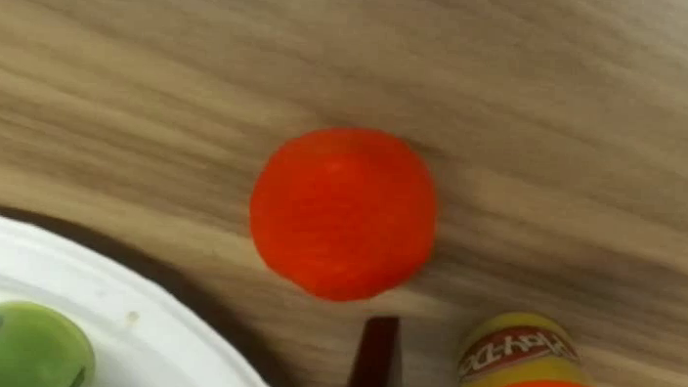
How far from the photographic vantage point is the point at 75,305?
0.206m

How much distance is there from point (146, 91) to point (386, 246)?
0.081 meters

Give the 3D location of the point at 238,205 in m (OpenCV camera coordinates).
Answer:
(-0.029, 0.004, 0.209)

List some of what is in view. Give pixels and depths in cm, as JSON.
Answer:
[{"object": "round red-orange ball", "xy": [344, 213], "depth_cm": 15.8}]

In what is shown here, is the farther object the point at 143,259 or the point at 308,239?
the point at 143,259

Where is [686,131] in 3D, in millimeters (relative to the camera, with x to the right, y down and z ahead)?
(94, -18, 187)

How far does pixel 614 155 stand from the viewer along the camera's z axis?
192mm

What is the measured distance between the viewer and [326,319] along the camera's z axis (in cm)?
21.7

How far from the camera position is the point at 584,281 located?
204 mm

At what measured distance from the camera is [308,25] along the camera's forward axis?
0.192 metres

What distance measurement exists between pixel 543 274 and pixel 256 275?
8.4 cm

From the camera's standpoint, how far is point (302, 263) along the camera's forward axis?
16.6 centimetres

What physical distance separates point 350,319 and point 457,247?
0.040m

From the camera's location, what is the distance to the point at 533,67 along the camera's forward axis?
188 millimetres

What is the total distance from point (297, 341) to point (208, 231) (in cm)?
4.2

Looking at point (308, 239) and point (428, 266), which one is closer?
point (308, 239)

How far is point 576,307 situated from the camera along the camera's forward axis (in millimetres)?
207

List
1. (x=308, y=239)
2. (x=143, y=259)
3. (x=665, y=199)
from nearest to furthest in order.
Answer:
1. (x=308, y=239)
2. (x=665, y=199)
3. (x=143, y=259)
